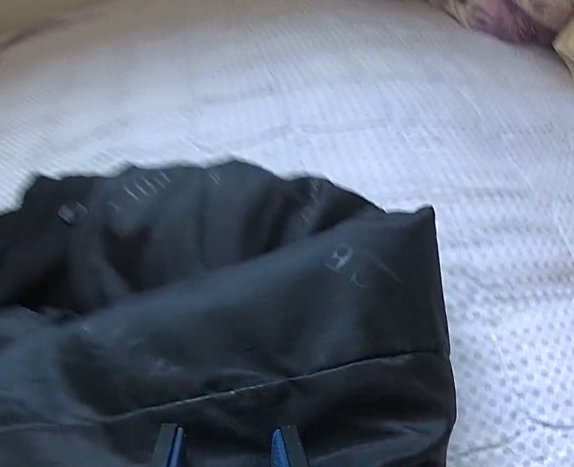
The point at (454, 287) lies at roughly 20.7cm from the camera.
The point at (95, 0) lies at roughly 66.3cm from the camera.
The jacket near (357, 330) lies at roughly 13.0cm from the camera.
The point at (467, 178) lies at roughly 26.0cm from the camera.
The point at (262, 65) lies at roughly 39.2cm from the camera.
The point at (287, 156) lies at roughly 28.5cm from the camera.
